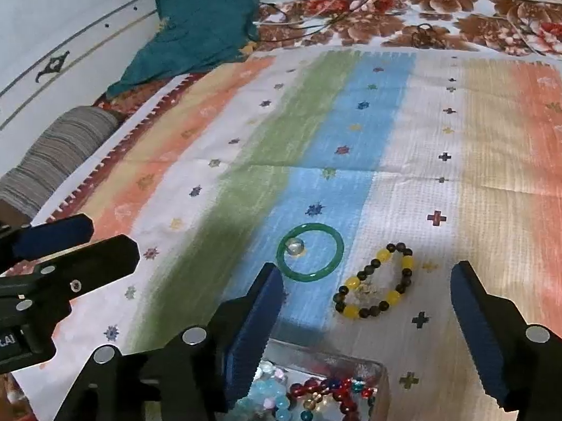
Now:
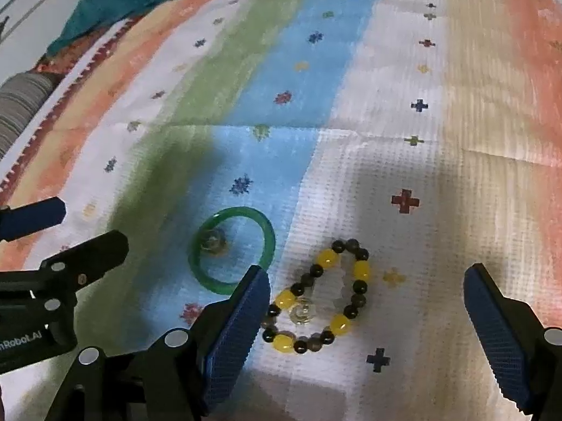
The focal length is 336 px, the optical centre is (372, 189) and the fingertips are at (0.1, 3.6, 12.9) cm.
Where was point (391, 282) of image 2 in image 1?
[428, 269]
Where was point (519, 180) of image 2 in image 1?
[517, 204]
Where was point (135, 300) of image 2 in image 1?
[226, 287]
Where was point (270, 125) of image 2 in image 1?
[336, 168]
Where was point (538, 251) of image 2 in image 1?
[531, 249]
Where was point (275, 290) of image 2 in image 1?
[344, 277]
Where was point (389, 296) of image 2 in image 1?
[427, 278]
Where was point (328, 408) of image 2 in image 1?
[384, 355]
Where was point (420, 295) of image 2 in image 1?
[448, 277]
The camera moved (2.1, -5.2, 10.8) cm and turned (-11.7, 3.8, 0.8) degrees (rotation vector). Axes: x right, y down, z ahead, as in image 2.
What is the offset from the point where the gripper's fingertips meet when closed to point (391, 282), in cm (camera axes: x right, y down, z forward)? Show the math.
Match in image 1: (428, 269)
Lens distortion: small
Corrected for the turn = (428, 269) rotated by (11.7, -3.8, -0.8) degrees = (405, 198)
Shift in y = 198 - 282 = -84 px
Pixels from centre = 198 - 189 = 9 px
Depth = (focal length * move down - pixels from centre * move ahead) / shift = (336 * (-5.2) - 9 * 10.8) / (-84) = (-1747.2 - 97.2) / (-84) = -1844.4 / (-84) = 22.0 cm
Right of the camera ≈ 1.3 cm
Down from the camera ≈ 6.3 cm
From the fingertips = (right, down, depth) - fingertips = (1.3, 6.3, 22.0) - (0.1, 3.6, 12.9) = (1.2, 2.7, 9.1) cm
Between the fingers? no
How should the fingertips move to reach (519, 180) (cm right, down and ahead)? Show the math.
Match in image 1: (517, 204)
Lens distortion: small
Corrected for the turn = (517, 204) rotated by (11.7, -3.8, -0.8) degrees = (493, 134)
Shift in y = 134 - 180 = -46 px
Pixels from centre = 134 - 189 = -55 px
Depth = (focal length * move down - pixels from centre * move ahead) / shift = (336 * (-5.2) - (-55) * 10.8) / (-46) = (-1747.2 - (-594)) / (-46) = -1153.2 / (-46) = 25.1 cm
Right of the camera ≈ 11.9 cm
Down from the camera ≈ -0.7 cm
From the fingertips = (right, down, depth) - fingertips = (11.9, -0.7, 25.1) - (0.1, 3.6, 12.9) = (11.8, -4.3, 12.2) cm
Between the fingers? no
